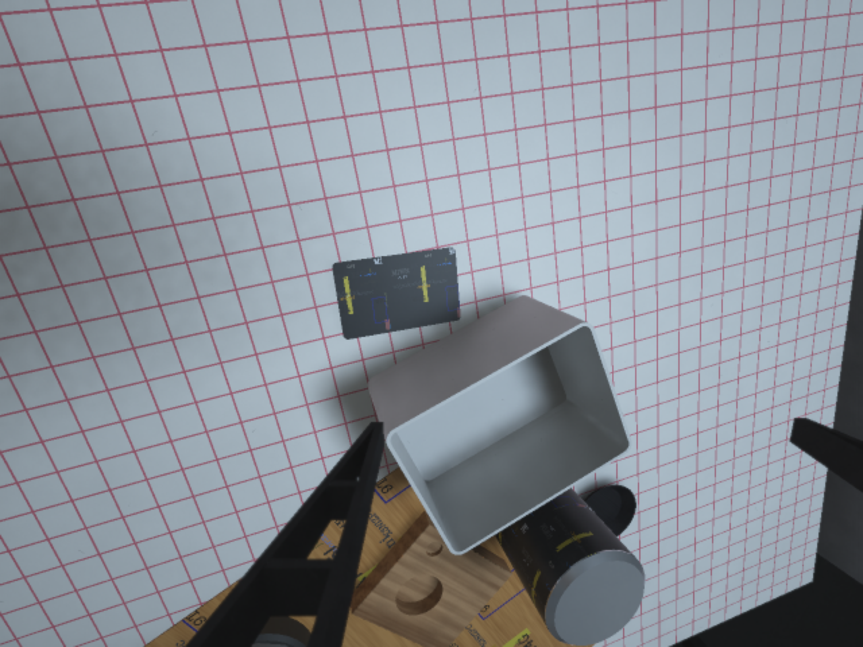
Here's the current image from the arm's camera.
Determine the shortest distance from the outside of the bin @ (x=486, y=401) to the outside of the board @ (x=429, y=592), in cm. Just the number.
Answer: 3
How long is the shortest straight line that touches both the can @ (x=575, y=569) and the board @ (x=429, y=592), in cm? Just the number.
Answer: 2
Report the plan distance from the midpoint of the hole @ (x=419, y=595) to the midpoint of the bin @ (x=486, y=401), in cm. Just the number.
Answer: 17
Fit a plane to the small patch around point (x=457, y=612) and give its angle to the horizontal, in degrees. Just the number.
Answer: 0
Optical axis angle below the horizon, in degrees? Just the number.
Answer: 68
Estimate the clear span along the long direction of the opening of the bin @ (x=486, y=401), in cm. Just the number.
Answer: 13
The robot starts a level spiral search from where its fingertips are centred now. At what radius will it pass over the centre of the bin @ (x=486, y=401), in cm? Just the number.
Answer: 11
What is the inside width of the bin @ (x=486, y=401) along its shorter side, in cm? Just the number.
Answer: 10
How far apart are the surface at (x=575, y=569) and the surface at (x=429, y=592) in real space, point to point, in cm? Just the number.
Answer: 16
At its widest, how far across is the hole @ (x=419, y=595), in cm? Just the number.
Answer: 4
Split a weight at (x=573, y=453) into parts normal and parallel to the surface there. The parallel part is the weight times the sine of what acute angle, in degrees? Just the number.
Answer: 90
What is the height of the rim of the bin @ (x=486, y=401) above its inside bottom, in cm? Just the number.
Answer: 8
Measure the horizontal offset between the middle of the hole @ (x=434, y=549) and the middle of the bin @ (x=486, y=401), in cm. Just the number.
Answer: 13
